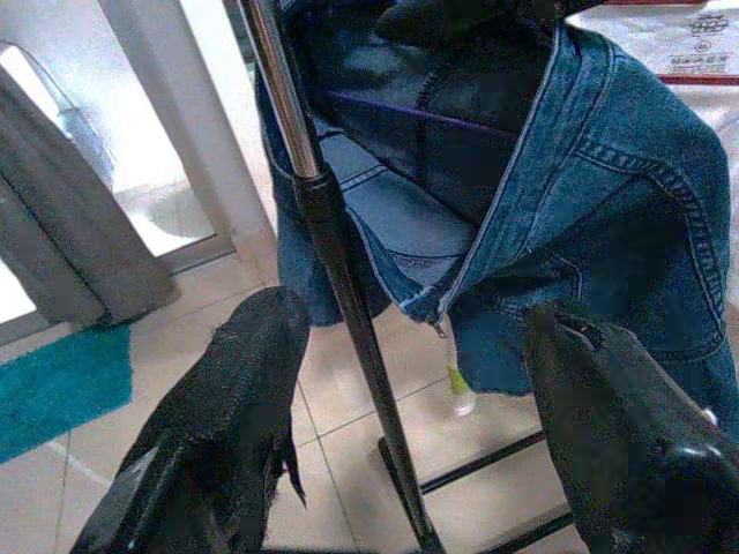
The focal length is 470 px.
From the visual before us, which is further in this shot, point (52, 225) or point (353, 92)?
point (52, 225)

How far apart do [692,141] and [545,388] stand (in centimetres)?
18.7

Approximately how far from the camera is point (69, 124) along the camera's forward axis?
108.0cm

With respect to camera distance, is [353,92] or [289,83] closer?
[289,83]

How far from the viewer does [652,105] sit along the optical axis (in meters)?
0.208

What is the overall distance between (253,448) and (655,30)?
0.392 metres

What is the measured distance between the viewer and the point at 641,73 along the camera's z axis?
0.665 feet

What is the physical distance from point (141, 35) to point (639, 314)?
3.724 feet

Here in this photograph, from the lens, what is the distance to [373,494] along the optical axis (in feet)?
2.819

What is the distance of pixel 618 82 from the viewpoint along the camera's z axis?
0.666 feet

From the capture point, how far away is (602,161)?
0.220 metres

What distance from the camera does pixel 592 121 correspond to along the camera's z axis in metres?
0.211

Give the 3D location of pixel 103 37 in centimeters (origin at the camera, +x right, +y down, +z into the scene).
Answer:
(-60.0, -52.4, 102.3)

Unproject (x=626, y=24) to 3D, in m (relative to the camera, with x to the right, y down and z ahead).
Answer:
(0.178, -0.179, 0.333)

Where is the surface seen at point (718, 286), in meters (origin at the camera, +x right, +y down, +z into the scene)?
(0.191, 0.006, 0.261)

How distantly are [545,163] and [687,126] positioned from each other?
2.50 inches

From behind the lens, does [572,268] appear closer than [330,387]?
Yes

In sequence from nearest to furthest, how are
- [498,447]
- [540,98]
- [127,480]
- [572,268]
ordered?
[127,480], [540,98], [572,268], [498,447]

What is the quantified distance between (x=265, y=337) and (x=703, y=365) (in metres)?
0.315

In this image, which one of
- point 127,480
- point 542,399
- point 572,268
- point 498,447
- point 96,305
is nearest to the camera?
point 127,480

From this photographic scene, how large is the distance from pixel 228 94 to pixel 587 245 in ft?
2.336

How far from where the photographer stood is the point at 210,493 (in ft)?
0.206

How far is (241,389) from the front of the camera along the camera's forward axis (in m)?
0.066
